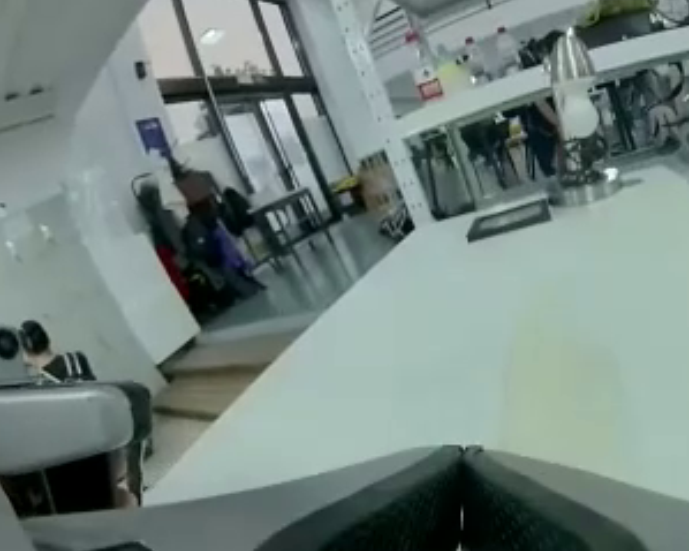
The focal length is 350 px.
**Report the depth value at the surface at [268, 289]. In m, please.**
3.5 m

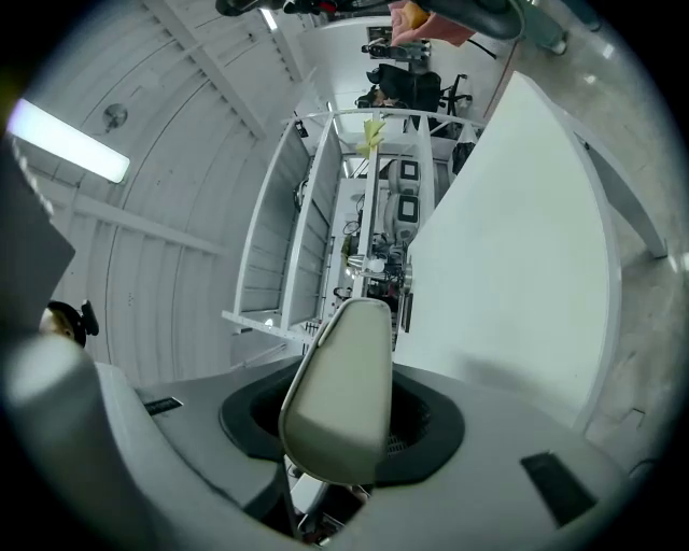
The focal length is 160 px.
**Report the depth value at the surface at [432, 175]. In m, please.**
0.9 m

